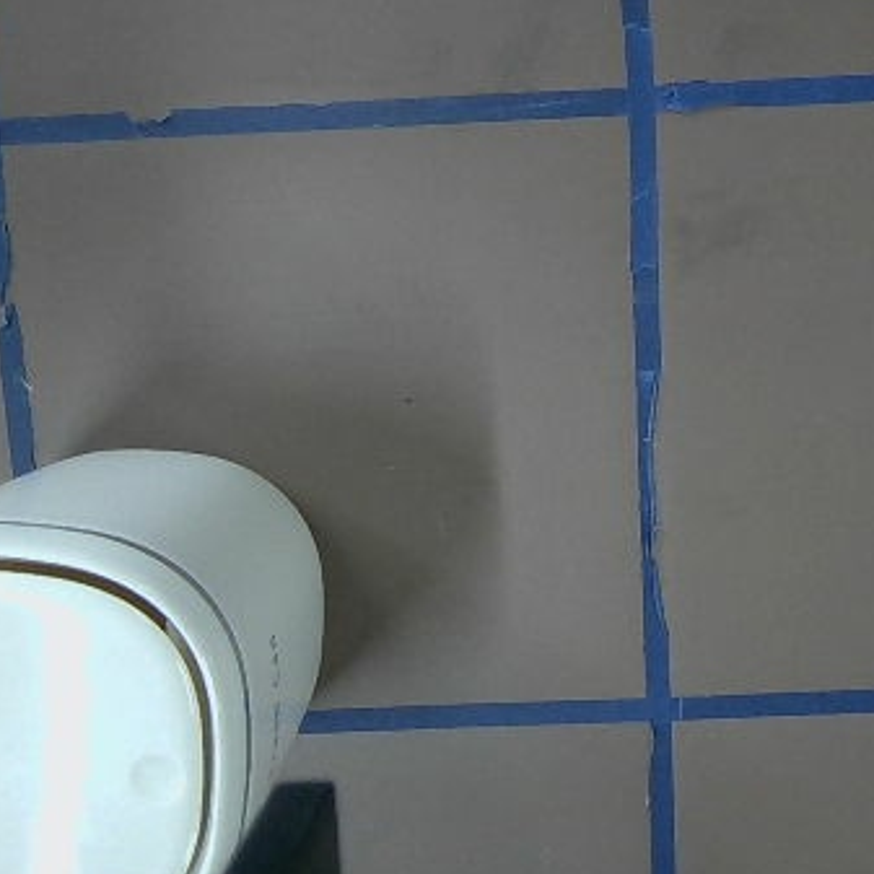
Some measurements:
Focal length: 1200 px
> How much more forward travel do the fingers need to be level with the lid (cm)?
approximately 17.3 cm
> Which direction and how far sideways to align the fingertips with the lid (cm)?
18.2 cm left
